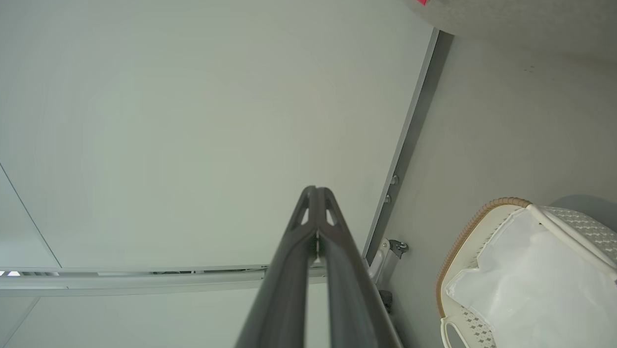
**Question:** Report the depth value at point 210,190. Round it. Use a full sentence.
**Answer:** The camera is separated from point 210,190 by 0.79 m.

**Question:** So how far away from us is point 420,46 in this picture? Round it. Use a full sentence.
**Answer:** The z-distance from the camera to point 420,46 is 0.63 m.

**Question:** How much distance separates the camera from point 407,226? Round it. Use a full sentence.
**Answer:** Point 407,226 is at a depth of 0.84 m.

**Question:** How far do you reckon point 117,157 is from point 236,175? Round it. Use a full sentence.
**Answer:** The Euclidean distance from point 117,157 to point 236,175 measures 0.34 m.

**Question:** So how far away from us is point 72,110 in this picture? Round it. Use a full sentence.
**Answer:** In camera coordinates, point 72,110 has a depth of 0.61 m.

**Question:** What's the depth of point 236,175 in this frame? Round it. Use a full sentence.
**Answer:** Measured from the camera, point 236,175 is 0.77 m away.

